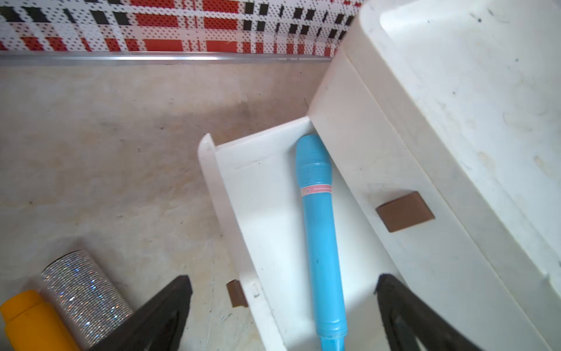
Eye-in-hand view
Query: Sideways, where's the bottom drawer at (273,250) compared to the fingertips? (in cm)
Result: 1.1 centimeters left.
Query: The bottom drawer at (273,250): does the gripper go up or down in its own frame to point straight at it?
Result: Down.
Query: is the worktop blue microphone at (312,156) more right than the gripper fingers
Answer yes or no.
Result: Yes.
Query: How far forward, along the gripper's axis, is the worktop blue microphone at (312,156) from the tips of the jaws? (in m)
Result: 0.146 meters.
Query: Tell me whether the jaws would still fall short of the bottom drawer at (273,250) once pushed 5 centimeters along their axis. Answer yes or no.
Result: Yes.
